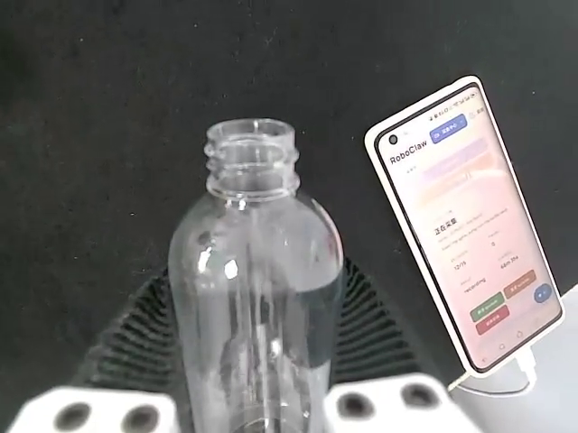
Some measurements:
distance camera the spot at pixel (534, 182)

approx. 23.5 centimetres

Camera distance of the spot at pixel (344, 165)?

approx. 20.9 centimetres

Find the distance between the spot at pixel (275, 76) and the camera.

approx. 19.7 centimetres

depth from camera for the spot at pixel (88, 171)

approx. 18.3 centimetres

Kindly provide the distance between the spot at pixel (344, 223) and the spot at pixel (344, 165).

approx. 3.0 centimetres

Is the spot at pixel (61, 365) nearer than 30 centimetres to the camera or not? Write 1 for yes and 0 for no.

1

